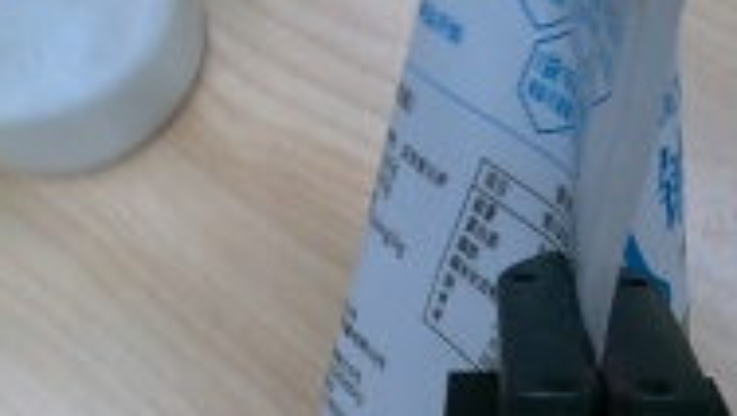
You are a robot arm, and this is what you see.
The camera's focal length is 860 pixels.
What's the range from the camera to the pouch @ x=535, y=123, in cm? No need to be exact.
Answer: 13 cm
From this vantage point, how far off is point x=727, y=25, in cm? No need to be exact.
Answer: 24 cm
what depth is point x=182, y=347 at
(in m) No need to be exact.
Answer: 0.23 m
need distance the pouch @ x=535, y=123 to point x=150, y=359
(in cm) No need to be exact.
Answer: 14 cm
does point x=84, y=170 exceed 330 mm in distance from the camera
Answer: no
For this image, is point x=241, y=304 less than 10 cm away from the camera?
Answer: no
